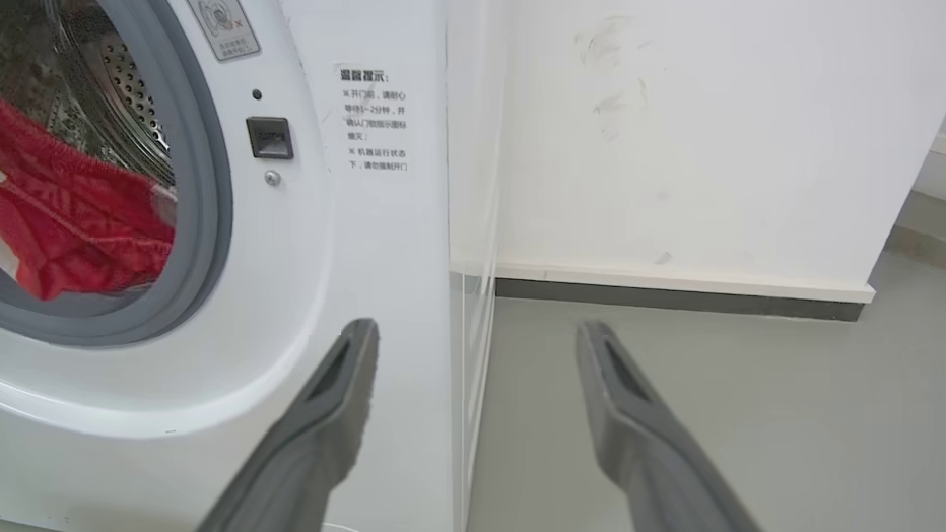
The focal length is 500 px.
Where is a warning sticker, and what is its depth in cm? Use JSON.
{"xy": [374, 95], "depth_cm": 23.2}
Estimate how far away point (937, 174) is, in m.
1.199
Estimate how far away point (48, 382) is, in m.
0.423
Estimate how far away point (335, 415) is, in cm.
8.4
